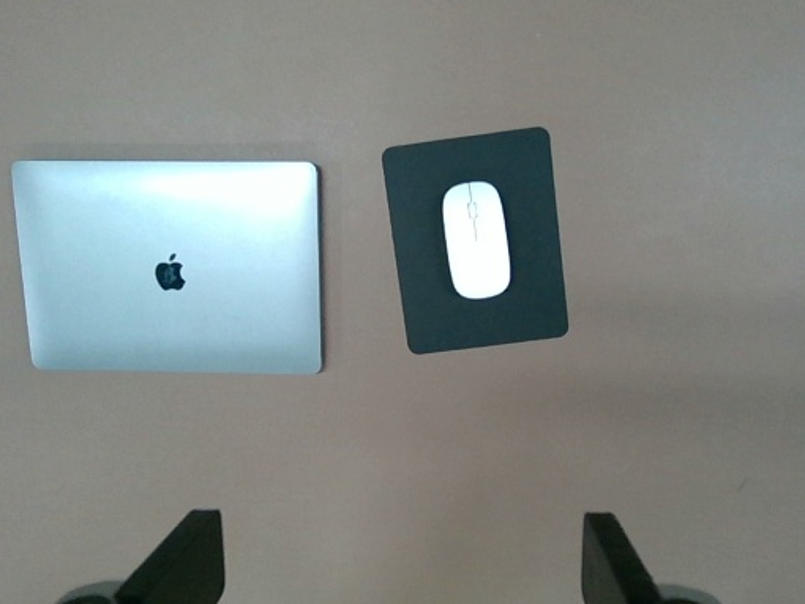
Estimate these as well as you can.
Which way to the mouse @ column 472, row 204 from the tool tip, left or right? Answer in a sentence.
The side of the gripper that the mouse @ column 472, row 204 is on is the right.

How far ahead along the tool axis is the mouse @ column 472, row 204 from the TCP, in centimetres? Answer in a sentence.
Counting only the direction the gripper points, the mouse @ column 472, row 204 is ahead of the jaw tips by 42.9 centimetres.

